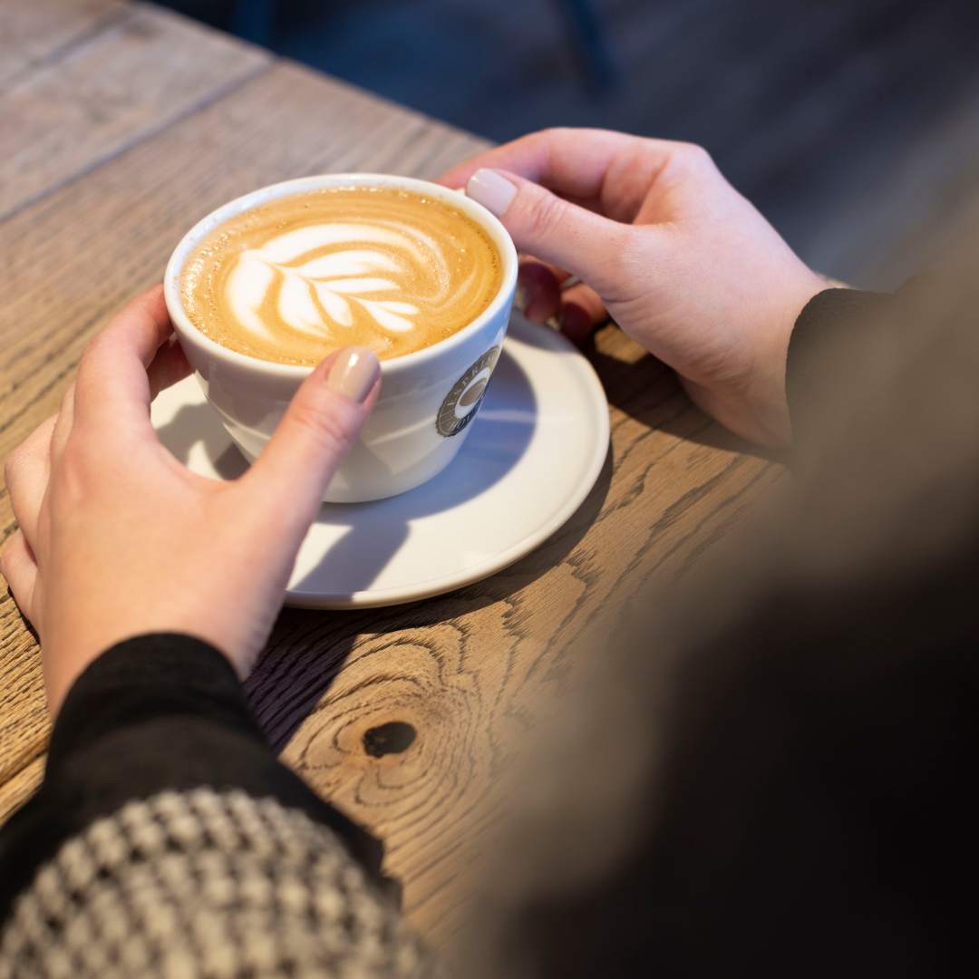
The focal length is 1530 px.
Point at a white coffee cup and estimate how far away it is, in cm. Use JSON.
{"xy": [407, 379], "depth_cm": 42.4}
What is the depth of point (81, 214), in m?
0.592
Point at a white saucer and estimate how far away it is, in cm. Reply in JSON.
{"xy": [450, 508], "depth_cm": 46.1}
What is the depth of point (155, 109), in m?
0.651
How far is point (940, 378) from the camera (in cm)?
36.1
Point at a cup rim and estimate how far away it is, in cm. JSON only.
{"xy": [328, 183], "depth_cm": 50.0}
